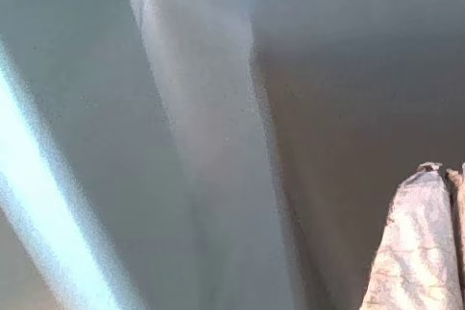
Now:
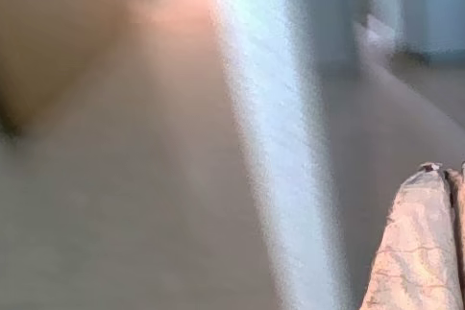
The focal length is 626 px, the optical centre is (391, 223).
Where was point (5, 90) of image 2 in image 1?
out of view
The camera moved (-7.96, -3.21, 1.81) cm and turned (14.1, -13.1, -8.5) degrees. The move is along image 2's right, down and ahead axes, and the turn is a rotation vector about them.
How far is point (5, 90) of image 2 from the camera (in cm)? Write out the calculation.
Match in image 1: out of view, so can't triangulate
Depth by eye ≈ 186.3 cm
